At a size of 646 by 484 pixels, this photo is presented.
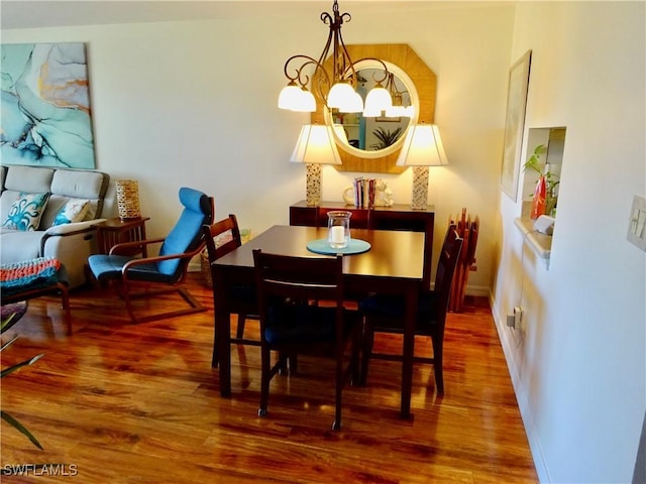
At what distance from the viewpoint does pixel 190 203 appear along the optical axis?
3520 mm

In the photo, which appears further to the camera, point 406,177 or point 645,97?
point 406,177

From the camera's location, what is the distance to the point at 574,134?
167 centimetres

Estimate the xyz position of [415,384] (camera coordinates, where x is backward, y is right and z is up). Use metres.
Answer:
(-2.47, 0.52, -0.80)

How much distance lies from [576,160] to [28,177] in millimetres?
4735

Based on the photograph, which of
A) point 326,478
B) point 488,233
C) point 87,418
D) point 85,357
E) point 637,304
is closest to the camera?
point 637,304

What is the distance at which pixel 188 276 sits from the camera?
4.35 meters

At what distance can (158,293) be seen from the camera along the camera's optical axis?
3.79m

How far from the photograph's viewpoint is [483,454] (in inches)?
76.0

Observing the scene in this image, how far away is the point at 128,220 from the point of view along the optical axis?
4078 mm

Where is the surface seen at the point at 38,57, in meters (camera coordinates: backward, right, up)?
(-4.27, -2.76, 1.79)

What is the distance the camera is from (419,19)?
350cm

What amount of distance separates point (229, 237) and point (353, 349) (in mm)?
1994

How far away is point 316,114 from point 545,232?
2285 millimetres

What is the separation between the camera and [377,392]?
2395mm

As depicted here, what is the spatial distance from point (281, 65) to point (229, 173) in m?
1.09

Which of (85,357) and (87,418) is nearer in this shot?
(87,418)

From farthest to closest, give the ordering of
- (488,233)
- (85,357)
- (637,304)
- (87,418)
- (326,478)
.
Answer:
(488,233) → (85,357) → (87,418) → (326,478) → (637,304)

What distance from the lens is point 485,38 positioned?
11.3 feet

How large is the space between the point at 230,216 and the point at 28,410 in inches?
58.3

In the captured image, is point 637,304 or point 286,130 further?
point 286,130

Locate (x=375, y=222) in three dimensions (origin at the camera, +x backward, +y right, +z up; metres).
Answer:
(-3.55, 0.43, 0.16)

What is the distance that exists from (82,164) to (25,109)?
790mm
